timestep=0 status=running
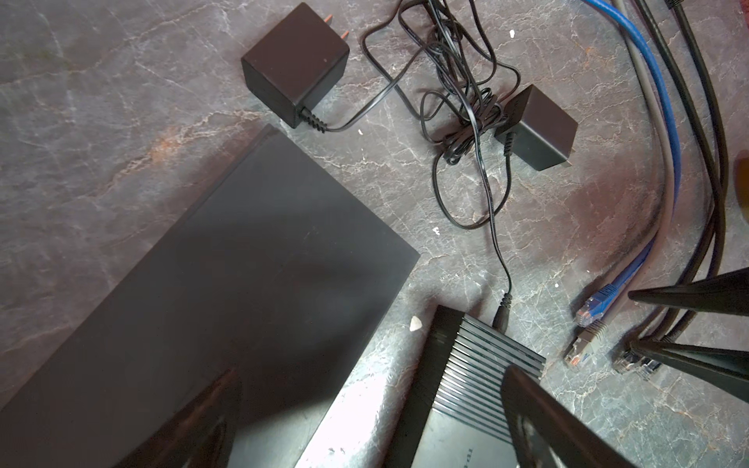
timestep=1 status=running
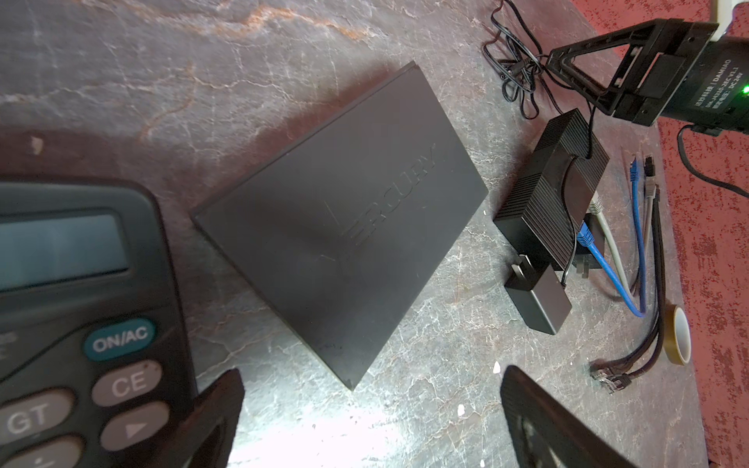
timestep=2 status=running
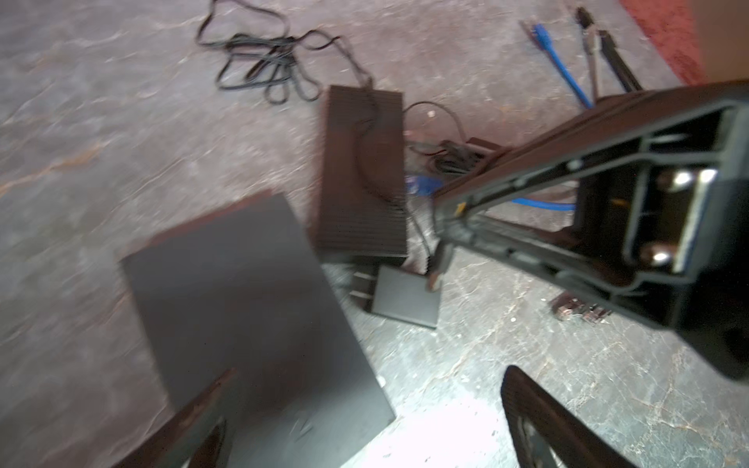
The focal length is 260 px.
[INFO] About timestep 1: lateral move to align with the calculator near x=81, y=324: left: 9cm
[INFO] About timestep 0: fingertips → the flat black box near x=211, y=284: 8cm
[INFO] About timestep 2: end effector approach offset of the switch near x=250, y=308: 7cm
